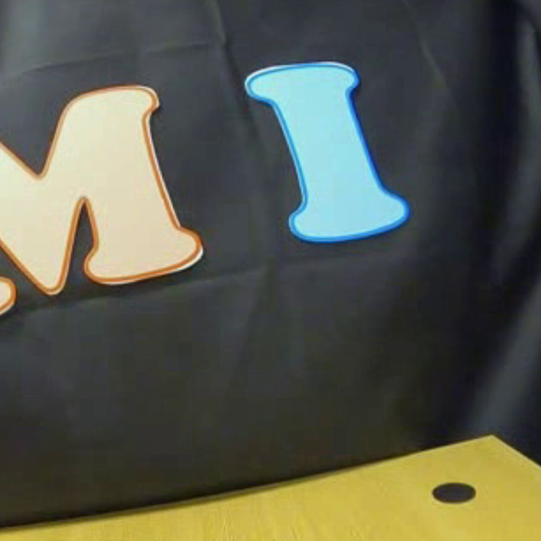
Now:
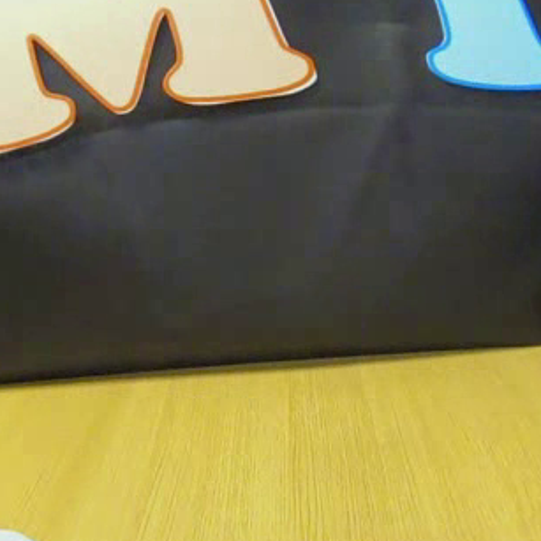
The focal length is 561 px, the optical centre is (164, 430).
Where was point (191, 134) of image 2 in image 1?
[106, 310]
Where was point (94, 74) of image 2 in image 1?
[29, 259]
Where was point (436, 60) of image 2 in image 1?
[296, 222]
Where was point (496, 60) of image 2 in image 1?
[344, 214]
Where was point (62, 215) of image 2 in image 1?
[4, 383]
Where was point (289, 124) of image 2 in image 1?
[184, 295]
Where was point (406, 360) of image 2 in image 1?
[299, 483]
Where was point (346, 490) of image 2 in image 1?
out of view
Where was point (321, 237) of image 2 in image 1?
[214, 388]
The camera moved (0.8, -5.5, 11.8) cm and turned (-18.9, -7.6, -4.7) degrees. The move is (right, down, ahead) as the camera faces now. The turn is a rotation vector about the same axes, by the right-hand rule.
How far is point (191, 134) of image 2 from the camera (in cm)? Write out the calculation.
Match in image 1: (106, 310)
Lens distortion: too large to triangulate
Depth by eye: about 50.4 cm
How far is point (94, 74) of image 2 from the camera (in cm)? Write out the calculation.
Match in image 1: (29, 259)
Lens distortion: too large to triangulate
Depth by eye: about 47.0 cm
